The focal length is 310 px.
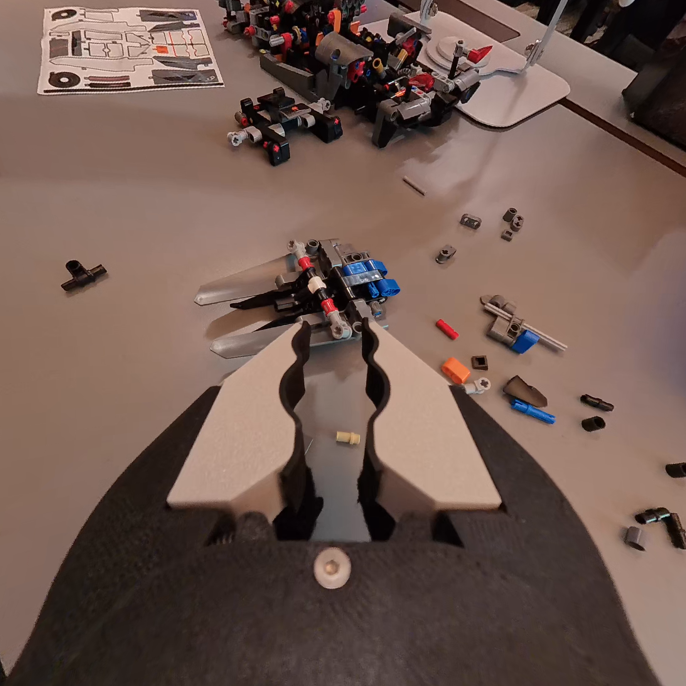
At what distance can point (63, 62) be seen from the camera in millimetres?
284

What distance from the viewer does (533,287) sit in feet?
0.750

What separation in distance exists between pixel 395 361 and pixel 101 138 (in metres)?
0.300

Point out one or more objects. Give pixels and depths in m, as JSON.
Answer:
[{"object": "grey table", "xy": [126, 191], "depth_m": 0.223}, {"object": "sticker sheet", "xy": [128, 50], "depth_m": 0.306}]

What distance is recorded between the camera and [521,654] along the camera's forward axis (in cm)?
4.0

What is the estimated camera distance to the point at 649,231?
0.275 metres

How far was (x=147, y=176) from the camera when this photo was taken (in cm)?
23.2

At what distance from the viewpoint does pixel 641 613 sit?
0.140 meters

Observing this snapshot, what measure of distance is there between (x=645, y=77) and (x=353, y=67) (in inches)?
13.44

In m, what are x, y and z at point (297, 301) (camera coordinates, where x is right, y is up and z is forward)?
(-0.026, 0.022, 0.175)

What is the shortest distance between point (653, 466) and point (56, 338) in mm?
338

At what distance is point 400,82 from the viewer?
0.981 ft

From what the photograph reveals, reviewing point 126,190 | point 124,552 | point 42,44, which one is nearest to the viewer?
point 124,552

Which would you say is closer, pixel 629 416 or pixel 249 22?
pixel 629 416

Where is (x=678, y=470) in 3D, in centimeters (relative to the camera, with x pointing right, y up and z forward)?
(18.0, -6.9, 16.8)

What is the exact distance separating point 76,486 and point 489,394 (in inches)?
8.49

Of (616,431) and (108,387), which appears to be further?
(616,431)

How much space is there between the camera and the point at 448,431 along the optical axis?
0.079m
